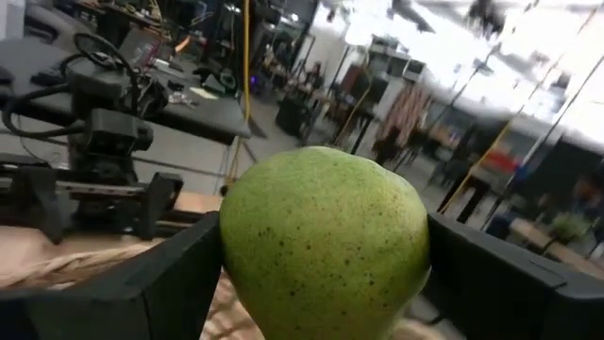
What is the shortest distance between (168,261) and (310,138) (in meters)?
4.973

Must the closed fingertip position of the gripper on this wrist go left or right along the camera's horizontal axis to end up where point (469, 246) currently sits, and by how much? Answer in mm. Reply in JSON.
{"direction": "right", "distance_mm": 34}

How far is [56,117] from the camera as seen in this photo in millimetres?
722

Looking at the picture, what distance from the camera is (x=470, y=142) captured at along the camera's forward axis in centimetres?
311.2

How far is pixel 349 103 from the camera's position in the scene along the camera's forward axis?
4.650 meters

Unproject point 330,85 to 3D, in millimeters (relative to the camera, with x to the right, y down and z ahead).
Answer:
(469, -1364, 4797)

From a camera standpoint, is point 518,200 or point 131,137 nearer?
point 131,137

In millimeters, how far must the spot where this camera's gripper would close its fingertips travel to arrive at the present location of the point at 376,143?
4516

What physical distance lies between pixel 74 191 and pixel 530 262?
16.15 inches

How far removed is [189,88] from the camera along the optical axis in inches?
42.67

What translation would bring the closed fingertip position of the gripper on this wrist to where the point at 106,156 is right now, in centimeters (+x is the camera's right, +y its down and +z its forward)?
(-24.3, -3.8, 25.4)

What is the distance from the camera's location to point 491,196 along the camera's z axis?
278.9 cm

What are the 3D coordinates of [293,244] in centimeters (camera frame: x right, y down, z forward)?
(-0.2, 1.9, 8.3)

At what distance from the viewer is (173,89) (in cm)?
96.7

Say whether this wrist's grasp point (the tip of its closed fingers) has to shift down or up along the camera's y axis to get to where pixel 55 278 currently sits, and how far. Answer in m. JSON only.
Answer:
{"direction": "down", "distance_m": 0.045}

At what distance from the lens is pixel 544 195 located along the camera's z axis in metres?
2.547

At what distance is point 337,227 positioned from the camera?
8.3 cm

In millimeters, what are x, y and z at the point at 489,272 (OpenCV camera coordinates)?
(46, 24, 74)

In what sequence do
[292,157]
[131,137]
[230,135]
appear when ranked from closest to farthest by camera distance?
[292,157]
[131,137]
[230,135]

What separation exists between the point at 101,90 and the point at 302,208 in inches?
15.10

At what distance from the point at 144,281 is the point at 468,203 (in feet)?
10.761

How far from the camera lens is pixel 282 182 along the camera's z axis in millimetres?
90

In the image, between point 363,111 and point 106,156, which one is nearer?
point 106,156

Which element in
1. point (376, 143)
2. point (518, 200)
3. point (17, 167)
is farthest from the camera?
point (376, 143)

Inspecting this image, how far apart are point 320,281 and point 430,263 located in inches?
1.57

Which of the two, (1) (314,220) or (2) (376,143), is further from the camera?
(2) (376,143)

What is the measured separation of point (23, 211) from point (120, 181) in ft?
0.308
